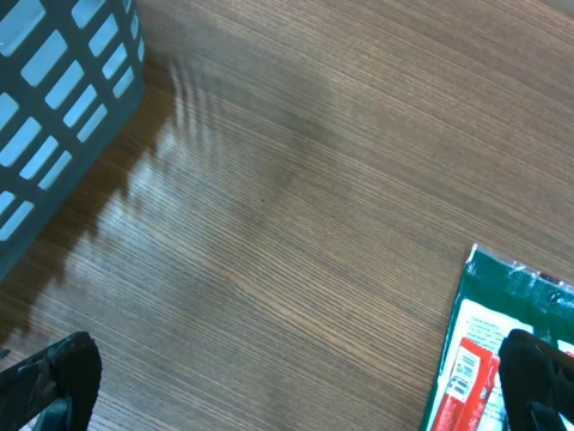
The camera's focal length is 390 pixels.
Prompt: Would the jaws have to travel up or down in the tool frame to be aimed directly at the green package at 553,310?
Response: You'd move down.

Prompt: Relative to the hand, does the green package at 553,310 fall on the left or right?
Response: Confirmed: right.

